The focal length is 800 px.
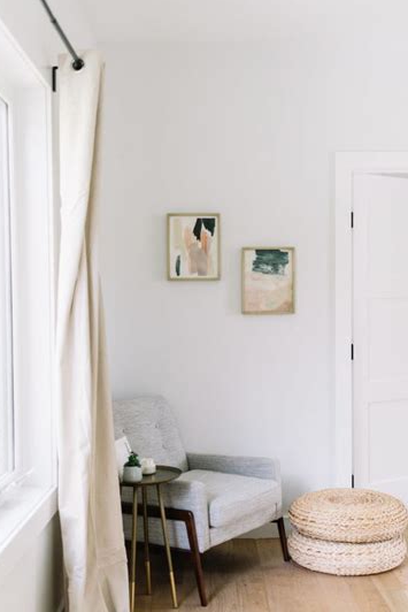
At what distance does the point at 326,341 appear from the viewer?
452 centimetres

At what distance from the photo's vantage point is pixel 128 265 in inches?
177

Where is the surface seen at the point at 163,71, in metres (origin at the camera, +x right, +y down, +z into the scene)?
(-0.22, -1.31, 4.52)

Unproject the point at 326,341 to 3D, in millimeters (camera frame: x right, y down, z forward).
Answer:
(699, 199, 4521)

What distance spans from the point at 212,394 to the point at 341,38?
6.94 feet

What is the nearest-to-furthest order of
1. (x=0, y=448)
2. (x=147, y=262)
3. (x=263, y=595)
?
(x=0, y=448) < (x=263, y=595) < (x=147, y=262)

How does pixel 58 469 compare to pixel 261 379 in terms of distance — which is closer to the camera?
pixel 58 469

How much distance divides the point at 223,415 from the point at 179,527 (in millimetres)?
1021

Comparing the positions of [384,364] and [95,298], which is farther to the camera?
[384,364]

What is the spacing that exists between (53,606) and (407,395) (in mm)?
2562

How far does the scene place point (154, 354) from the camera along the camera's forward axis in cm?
450

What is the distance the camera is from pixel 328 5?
4015 millimetres

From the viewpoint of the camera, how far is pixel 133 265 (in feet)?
14.8

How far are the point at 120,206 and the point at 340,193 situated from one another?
1247 millimetres

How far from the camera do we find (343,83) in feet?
14.8

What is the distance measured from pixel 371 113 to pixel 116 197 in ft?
4.98

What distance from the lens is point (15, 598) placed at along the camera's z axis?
242 centimetres

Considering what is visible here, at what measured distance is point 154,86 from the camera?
4523 millimetres

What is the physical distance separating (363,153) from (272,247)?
0.74 meters

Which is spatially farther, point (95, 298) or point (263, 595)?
point (263, 595)

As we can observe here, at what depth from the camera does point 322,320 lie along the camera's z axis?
4525 mm

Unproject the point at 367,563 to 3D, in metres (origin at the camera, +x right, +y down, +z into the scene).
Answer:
(0.78, 1.23, 3.79)

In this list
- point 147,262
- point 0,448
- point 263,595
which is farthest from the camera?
point 147,262
